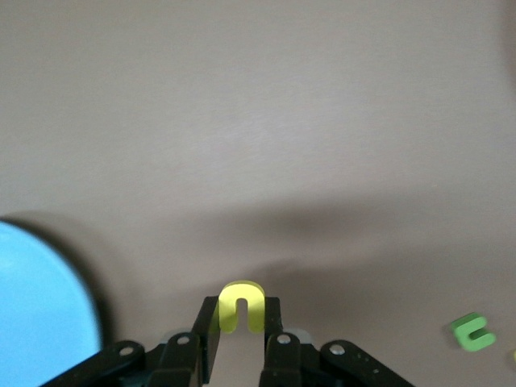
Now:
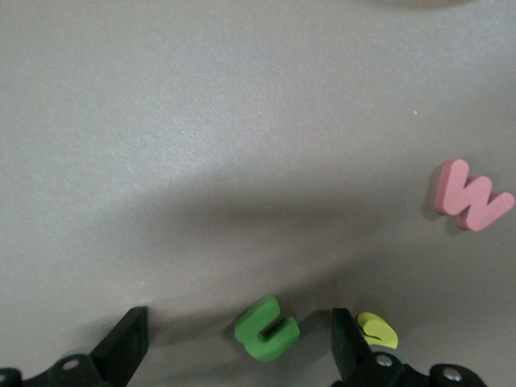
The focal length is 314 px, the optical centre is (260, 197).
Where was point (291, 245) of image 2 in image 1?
[497, 285]
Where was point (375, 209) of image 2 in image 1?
out of view
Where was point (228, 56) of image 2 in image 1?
[487, 167]
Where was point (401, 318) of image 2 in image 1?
out of view
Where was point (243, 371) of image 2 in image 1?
[449, 354]
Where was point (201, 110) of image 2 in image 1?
[463, 196]
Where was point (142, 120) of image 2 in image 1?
[427, 196]
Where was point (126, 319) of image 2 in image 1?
on the gripper
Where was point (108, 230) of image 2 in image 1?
[391, 254]
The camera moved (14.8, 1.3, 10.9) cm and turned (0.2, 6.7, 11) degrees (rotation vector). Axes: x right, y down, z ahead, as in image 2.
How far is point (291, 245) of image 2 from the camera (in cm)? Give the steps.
Same point in image 1: (497, 285)
Lens distortion: small
With the camera's turn undone = (497, 285) rotated by (-0.2, -6.7, -11) degrees = (455, 239)
Parallax in x = 455 - 291 = 164 px
Pixels from centre = 455 - 260 = 195 px
Depth = (focal length × move right - pixels from centre × move ahead) / parallax = (314 × 14.8 - 195 × 10.9) / 164 = (4647.2 - 2125.5) / 164 = 2521.7 / 164 = 15.4 cm
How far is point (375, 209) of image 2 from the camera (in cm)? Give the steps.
Same point in image 1: out of view, so can't triangulate
Depth ≈ 14.8 cm
